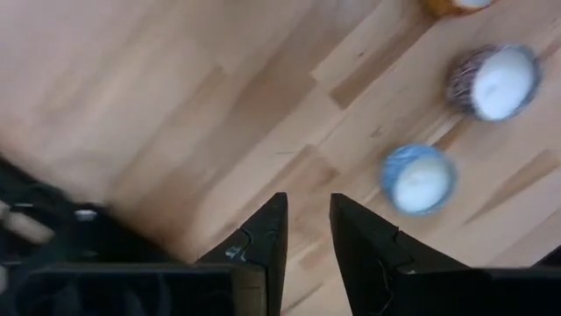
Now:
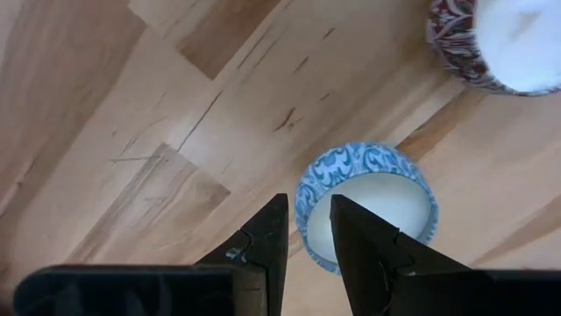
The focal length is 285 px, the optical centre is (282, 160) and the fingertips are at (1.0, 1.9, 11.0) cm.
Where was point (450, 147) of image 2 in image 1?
[457, 148]
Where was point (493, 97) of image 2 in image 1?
[476, 122]
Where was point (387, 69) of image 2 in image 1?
[428, 107]
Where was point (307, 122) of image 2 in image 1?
[386, 133]
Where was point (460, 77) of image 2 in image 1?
[460, 112]
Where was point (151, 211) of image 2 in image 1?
[291, 185]
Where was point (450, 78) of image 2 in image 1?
[456, 112]
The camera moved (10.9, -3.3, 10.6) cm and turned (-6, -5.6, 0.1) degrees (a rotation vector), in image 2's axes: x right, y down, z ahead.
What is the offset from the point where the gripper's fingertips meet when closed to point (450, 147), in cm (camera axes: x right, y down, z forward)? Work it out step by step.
Match in image 1: (457, 148)
Lens distortion: small
Without the rotation = (457, 148) rotated by (6, 5.6, -0.1) degrees = (500, 116)
Shift in x = 500 − 450 = 50 px
Pixels from centre = 500 − 282 = 218 px
Depth = (focal length × move right − pixels from centre × move ahead) ÷ shift = (285 × 10.9 − 218 × 10.6) ÷ 50 = (3106.5 − 2310.8) ÷ 50 = 795.7 ÷ 50 = 15.9 cm
Right of the camera = (x − centre x) × depth ÷ focal length = (450 − 282) × 15.9 ÷ 285 = 9.4 cm
Down from the camera = (y − centre y) × depth ÷ focal length = (147 − 160) × 15.9 ÷ 285 = -0.7 cm
Offset = (right, down, depth) − fingertips = (9.4, -0.7, 15.9) − (1.0, 1.9, 11.0) = (8.4, -2.6, 4.9) cm
Between the fingers? no
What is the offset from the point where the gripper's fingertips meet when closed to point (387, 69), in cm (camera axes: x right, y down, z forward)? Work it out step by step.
Match in image 1: (428, 107)
Lens distortion: small
Without the rotation = (428, 107) rotated by (6, 5.6, -0.1) degrees = (470, 71)
Shift in x = 470 − 387 = 83 px
Pixels from centre = 470 − 282 = 188 px
Depth = (focal length × move right − pixels from centre × move ahead) ÷ shift = (285 × 10.9 − 188 × 10.6) ÷ 83 = (3106.5 − 1992.8) ÷ 83 = 1113.7 ÷ 83 = 13.4 cm
Right of the camera = (x − centre x) × depth ÷ focal length = (387 − 282) × 13.4 ÷ 285 = 4.9 cm
Down from the camera = (y − centre y) × depth ÷ focal length = (69 − 160) × 13.4 ÷ 285 = -4.3 cm
Offset = (right, down, depth) − fingertips = (4.9, -4.3, 13.4) − (1.0, 1.9, 11.0) = (3.9, -6.2, 2.4) cm
Between the fingers? no
